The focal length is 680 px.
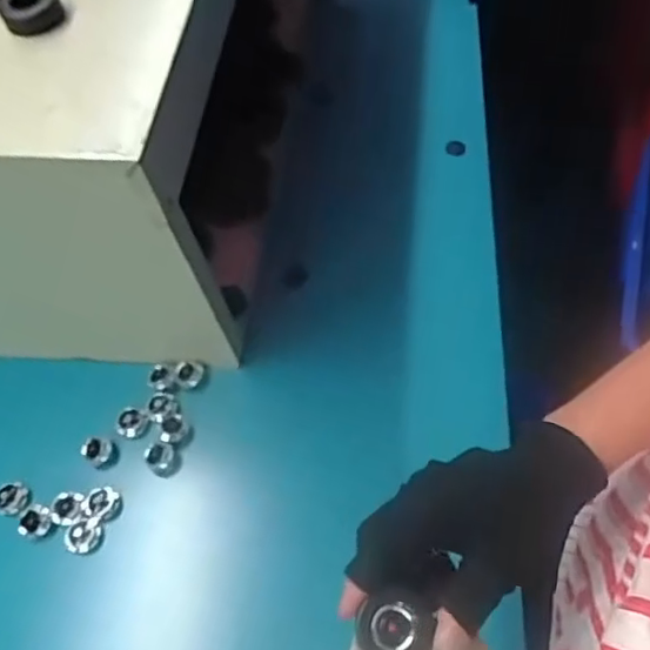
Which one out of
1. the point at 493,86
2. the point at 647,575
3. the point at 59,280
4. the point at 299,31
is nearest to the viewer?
the point at 647,575

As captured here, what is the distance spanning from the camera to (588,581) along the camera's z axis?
1.252 ft

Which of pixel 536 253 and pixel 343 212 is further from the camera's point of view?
pixel 536 253

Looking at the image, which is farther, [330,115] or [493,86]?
[493,86]

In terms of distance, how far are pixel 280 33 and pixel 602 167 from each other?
155.4 cm

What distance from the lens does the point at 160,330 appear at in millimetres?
627

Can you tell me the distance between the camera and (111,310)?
24.24 inches

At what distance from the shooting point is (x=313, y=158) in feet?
2.451

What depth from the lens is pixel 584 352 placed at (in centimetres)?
240.8

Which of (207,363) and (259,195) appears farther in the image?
(259,195)

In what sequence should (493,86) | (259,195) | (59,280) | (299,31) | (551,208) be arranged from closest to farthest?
(59,280), (259,195), (299,31), (493,86), (551,208)

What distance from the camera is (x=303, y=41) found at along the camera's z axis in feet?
2.709

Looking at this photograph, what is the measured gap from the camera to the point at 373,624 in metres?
0.349

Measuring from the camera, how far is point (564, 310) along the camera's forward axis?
7.988 ft

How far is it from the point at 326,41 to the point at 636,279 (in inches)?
26.88

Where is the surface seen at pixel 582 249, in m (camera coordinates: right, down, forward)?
(0.889, -0.260, 2.300)

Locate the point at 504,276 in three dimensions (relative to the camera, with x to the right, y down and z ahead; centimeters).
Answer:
(63.7, -17.2, 238.1)

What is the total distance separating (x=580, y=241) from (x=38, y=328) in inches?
79.20

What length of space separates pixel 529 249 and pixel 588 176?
310 mm

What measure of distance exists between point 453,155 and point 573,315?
1.886 meters

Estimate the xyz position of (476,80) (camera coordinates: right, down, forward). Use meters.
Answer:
(0.175, -0.283, 0.773)

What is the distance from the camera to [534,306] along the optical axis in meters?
2.382

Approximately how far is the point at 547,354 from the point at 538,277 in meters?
0.331
